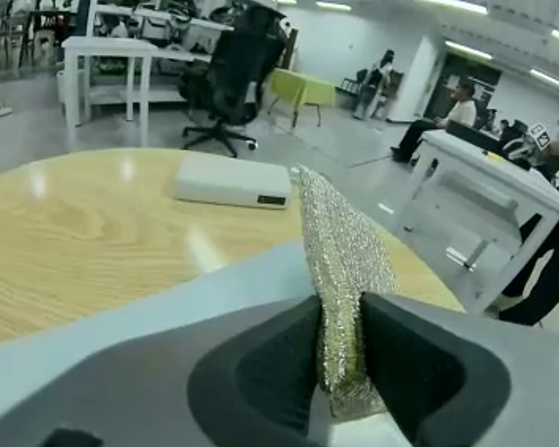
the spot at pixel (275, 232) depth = 27.9 cm
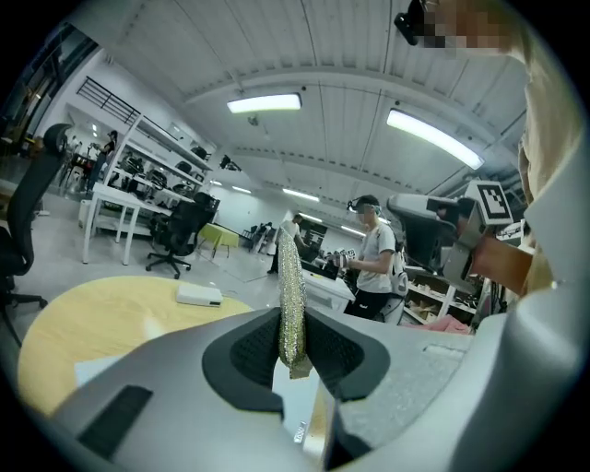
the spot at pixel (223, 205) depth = 620.8 cm
